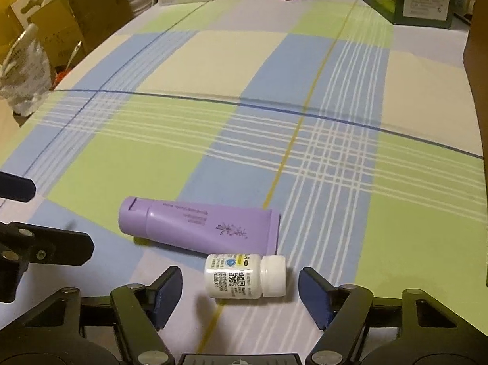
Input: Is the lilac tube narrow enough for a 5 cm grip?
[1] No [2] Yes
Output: [2] Yes
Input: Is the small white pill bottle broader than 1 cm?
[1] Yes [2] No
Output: [1] Yes
